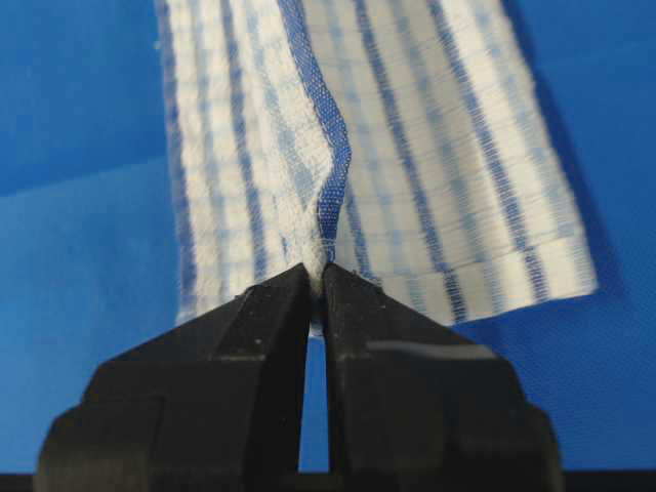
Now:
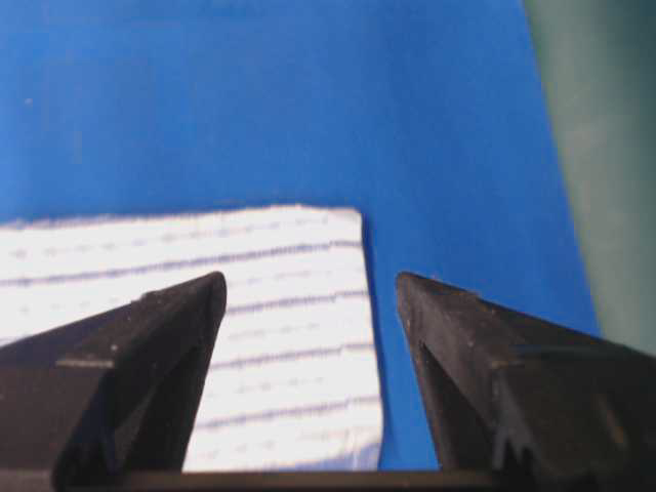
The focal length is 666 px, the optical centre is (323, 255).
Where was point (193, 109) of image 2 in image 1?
out of view
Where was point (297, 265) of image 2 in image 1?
out of view
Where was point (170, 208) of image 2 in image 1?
out of view
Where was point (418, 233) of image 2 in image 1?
out of view
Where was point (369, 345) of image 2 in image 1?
out of view
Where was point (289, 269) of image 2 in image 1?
out of view
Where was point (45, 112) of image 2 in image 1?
out of view
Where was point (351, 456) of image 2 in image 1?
out of view
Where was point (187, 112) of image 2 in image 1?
out of view
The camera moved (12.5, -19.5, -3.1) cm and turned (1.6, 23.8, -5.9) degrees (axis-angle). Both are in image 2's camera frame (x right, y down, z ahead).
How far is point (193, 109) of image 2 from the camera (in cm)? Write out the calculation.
Match in image 1: out of view, so can't triangulate
Depth ≈ 35.8 cm
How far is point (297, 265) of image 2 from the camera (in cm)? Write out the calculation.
Match in image 1: out of view, so can't triangulate
Depth ≈ 34.2 cm
